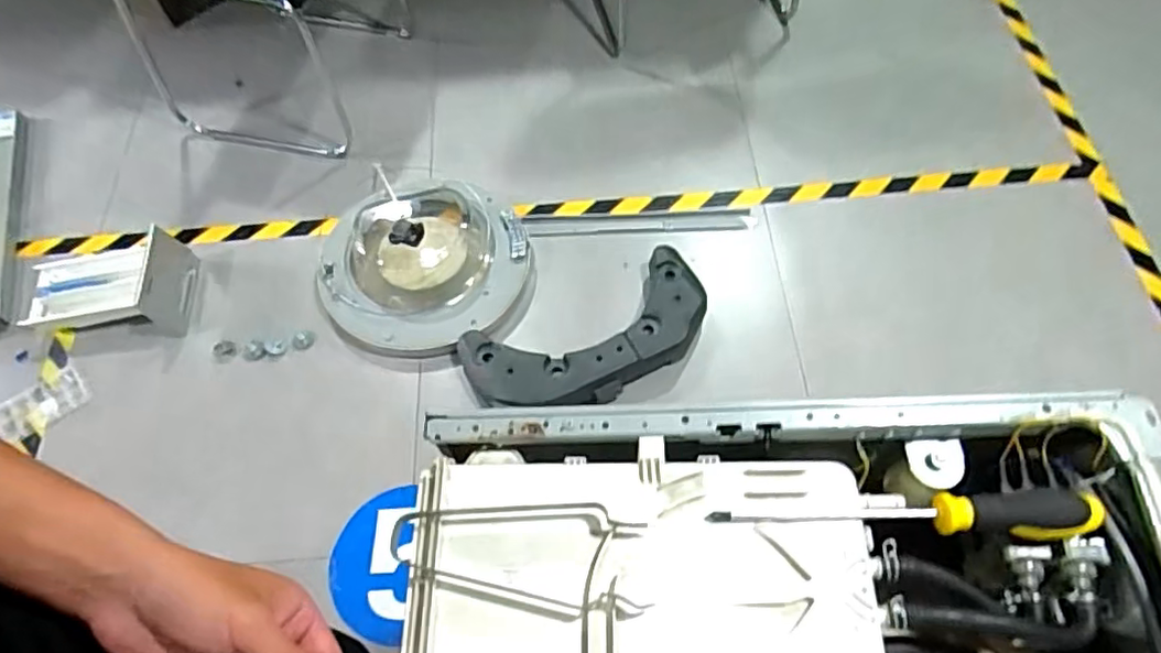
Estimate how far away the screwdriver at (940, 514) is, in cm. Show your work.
Opposite edges: (707, 514), (1106, 514)
Real size parallel to the image plane ~ 25.5 cm
Apparent size = 1106 - 707 = 399 px
Focal length ~ 670 px
Distance from the camera = focal length * real size / apparent size = 670 * 25.5 / 399 = 42.8 cm
